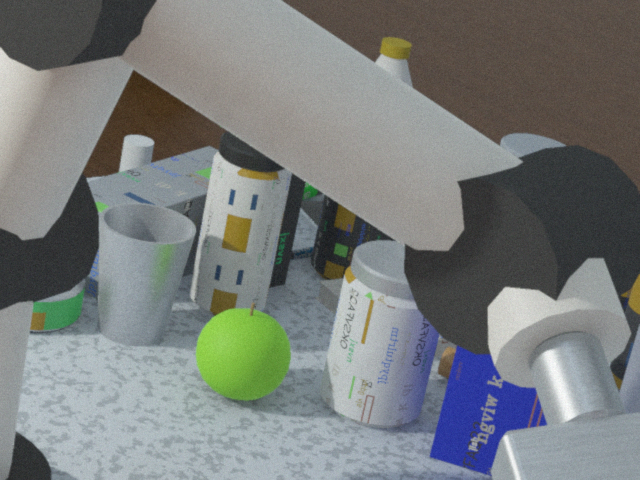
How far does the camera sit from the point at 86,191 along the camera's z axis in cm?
106.5

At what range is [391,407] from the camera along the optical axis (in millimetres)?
1328

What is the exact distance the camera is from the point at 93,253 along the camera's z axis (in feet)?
3.520

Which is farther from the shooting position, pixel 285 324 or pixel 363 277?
pixel 285 324

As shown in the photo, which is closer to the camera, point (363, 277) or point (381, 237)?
point (363, 277)

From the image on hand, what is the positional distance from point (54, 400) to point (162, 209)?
197mm

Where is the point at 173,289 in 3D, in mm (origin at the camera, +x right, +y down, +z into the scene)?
(-115, 39, 1376)

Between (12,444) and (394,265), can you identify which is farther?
(394,265)

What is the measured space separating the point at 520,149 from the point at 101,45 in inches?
30.79

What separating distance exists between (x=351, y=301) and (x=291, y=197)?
211 millimetres

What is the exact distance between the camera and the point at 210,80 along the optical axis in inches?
36.56

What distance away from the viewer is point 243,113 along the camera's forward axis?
0.935 m

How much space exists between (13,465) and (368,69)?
0.376m

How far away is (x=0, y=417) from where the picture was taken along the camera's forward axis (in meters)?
1.081

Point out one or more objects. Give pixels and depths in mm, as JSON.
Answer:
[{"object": "cup", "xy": [140, 270], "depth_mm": 1349}]

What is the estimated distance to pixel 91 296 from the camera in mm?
1449

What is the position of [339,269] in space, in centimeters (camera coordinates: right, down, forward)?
(1.7, 2.6, 155.2)

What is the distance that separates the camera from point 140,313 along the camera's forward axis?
1.369m
